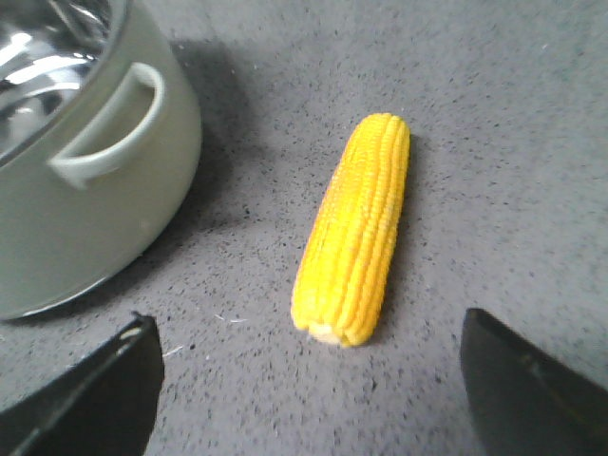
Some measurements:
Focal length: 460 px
What is the distance between the camera and the pot at pixel <100, 116>?
Answer:
236 mm
What is the distance between the camera and the corn at pixel <340, 280>?
Answer:
250 mm
What translation, sideways and vertical only, points the jaws at the pot at pixel <100, 116>?
Answer:
103 mm left / 36 mm up
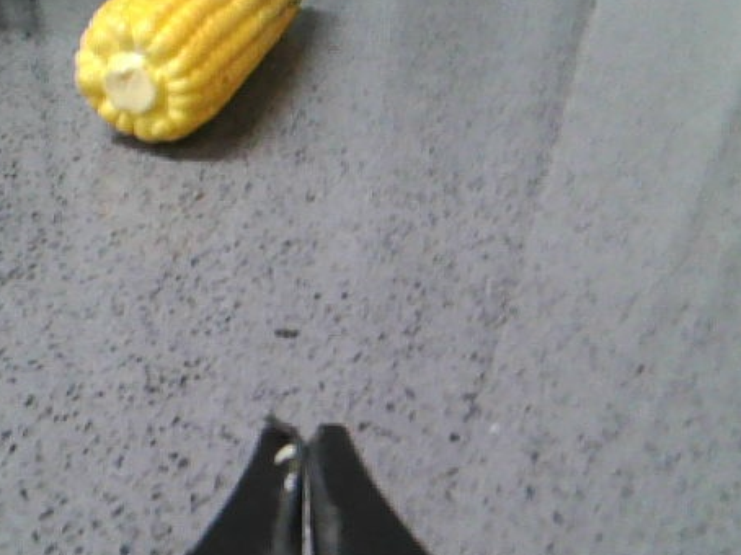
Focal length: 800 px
What is the distance between the camera and the corn at pixel <168, 49>?
Answer:
249 mm
What translation, sideways and vertical only, points the jaws at the corn at pixel <168, 49>?
Answer:
42 mm left / 45 mm up
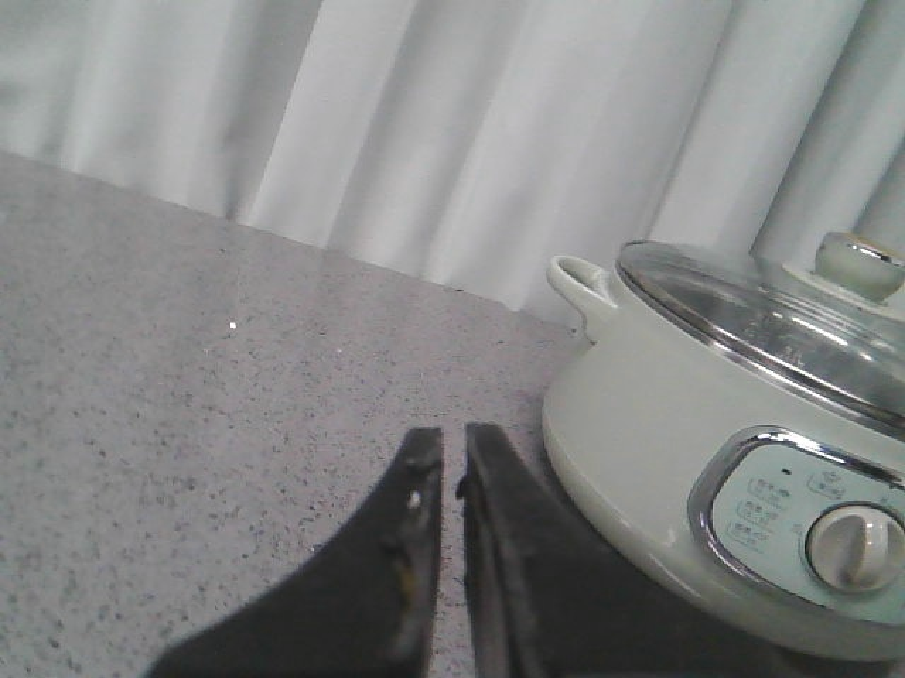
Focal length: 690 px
What is the distance between the camera and the pot at pixel <724, 417>?
Answer:
319 mm
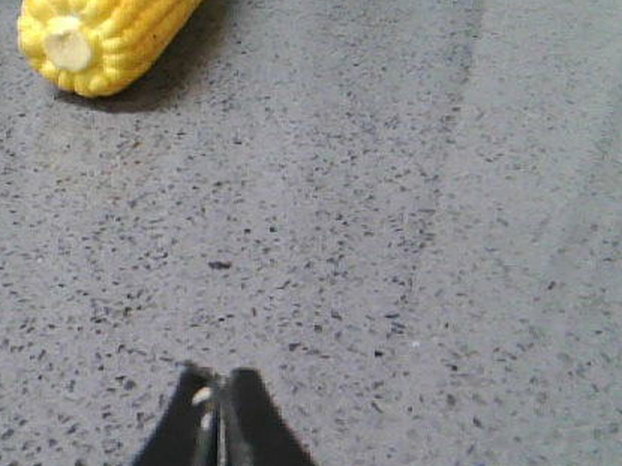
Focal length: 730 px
What is the distance between the camera and the corn at pixel <102, 11>?
Answer:
247 mm
